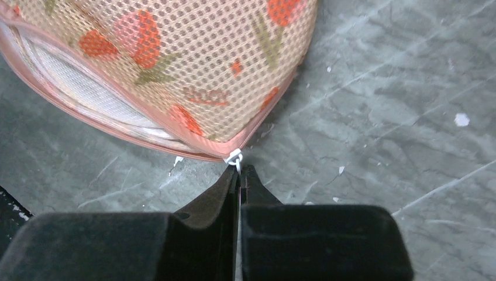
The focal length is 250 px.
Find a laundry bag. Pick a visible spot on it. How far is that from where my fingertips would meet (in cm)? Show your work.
Where the fingertips would meet: at (242, 171), depth ≈ 14.9 cm
Laundry bag: at (168, 70), depth ≈ 12.1 cm
Ahead = object depth - fingertip depth = 12.1 - 14.9 = -2.8 cm
Right of the fingertips ≈ -3.5 cm
Down from the fingertips ≈ -5.2 cm
Total distance = √(ahead² + right² + down²) = √((-2.8)² + (-3.5)² + (-5.2)²) = 6.9 cm
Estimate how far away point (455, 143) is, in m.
0.136
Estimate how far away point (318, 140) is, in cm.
14.8
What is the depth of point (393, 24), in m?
0.139
